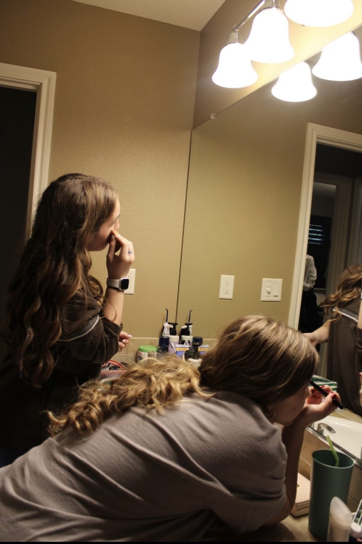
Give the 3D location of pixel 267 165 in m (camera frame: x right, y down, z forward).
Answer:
(0.30, -0.37, 1.45)

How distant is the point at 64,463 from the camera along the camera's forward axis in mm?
727

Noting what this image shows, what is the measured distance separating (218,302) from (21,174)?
1.86 m

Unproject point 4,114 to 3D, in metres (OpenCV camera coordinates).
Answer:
(-1.18, -1.06, 2.82)

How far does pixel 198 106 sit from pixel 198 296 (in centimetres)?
91

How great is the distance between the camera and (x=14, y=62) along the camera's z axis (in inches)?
70.3

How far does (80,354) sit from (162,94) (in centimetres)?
142

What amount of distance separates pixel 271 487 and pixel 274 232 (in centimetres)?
78

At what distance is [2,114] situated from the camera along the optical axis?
2.81 m

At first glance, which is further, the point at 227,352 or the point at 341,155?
the point at 341,155

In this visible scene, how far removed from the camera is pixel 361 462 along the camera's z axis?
0.94 m

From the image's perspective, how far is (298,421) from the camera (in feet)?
2.99

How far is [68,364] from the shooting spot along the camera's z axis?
105cm

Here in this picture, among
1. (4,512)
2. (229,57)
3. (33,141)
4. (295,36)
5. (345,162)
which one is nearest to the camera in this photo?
(4,512)

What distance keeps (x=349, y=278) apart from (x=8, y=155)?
252 cm

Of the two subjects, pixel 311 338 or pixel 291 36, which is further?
pixel 291 36

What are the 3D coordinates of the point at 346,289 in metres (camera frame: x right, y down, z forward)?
(0.40, 0.04, 1.02)

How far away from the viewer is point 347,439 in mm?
1019

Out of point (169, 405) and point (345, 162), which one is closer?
point (169, 405)

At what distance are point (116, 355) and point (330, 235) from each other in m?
1.19

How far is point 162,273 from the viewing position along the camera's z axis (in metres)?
2.03

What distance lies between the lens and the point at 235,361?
812 millimetres

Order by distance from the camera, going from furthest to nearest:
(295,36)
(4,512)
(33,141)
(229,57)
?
(33,141), (229,57), (295,36), (4,512)
